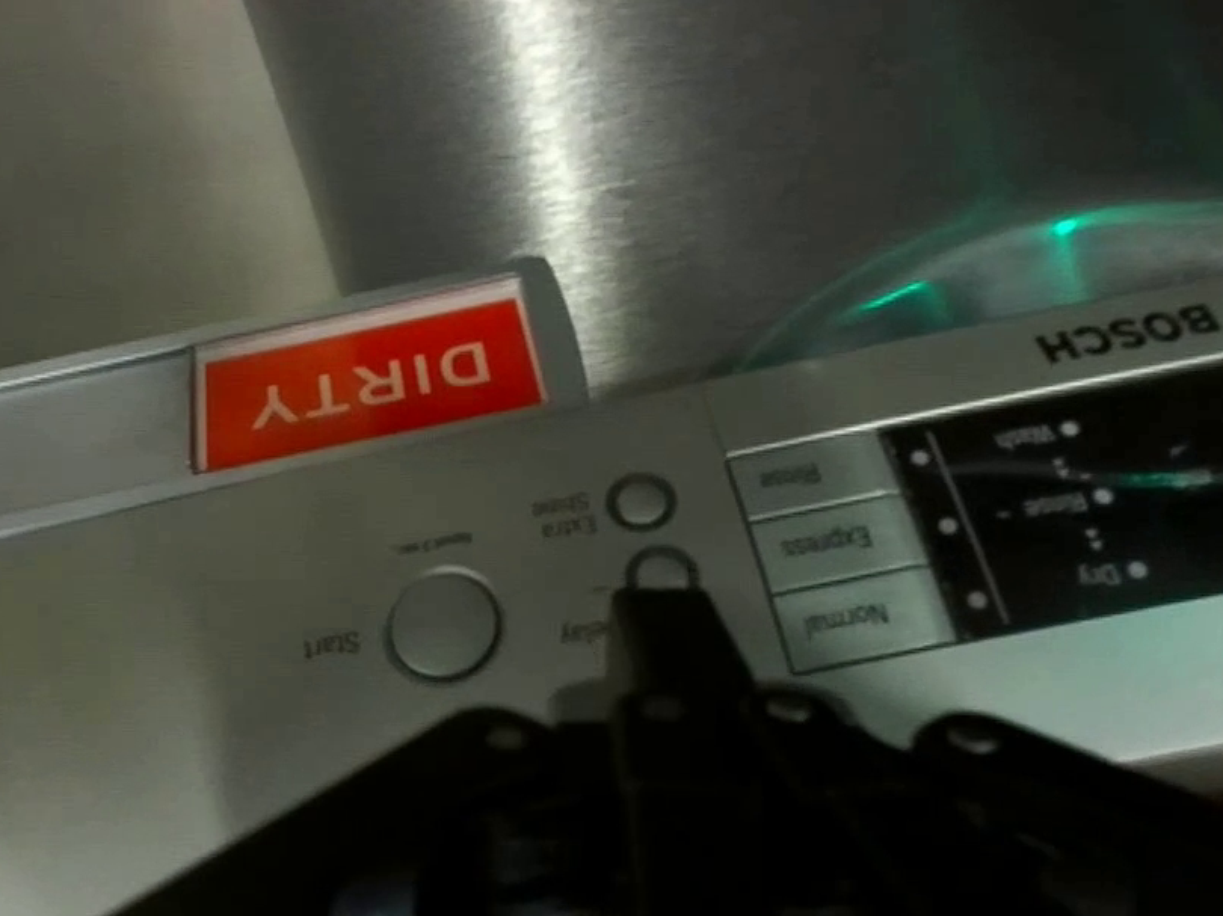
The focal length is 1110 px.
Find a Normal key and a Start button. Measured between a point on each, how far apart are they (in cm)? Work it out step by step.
Normal key: at (858, 620), depth ≈ 19.6 cm
Start button: at (444, 625), depth ≈ 20.6 cm
Difference in the image plane ≈ 7.3 cm
Depth difference = 20.6 − 19.6 = 1.0 cm
Straight-line distance = √(difference in the image plane² + depth difference²) = √(7.3² + 1.0²) = 7.4 cm
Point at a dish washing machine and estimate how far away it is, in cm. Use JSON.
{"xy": [690, 181], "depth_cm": 28.3}
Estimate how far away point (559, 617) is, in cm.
20.3
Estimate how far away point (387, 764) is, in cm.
11.5
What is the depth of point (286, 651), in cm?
20.9
